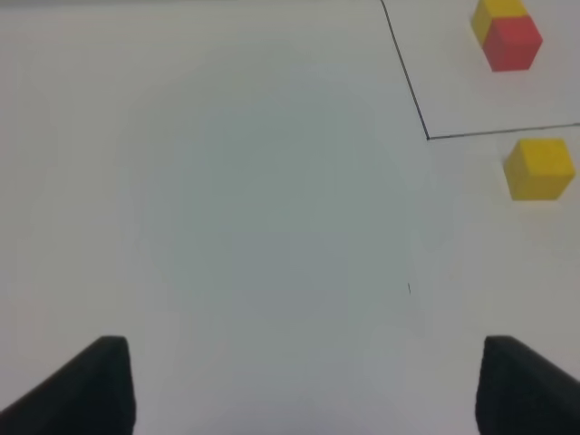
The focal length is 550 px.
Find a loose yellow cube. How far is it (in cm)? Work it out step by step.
Pixel: (540, 167)
Edges: (539, 138), (539, 199)
Apparent size = 199 − 138 = 61 px
Physical size ≈ 4.6 cm
Depth = focal length × physical size / apparent size = 550 × 4.6 / 61 = 41.5 cm
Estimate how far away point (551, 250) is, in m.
0.38
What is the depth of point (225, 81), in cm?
50.0
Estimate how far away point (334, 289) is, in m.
0.37
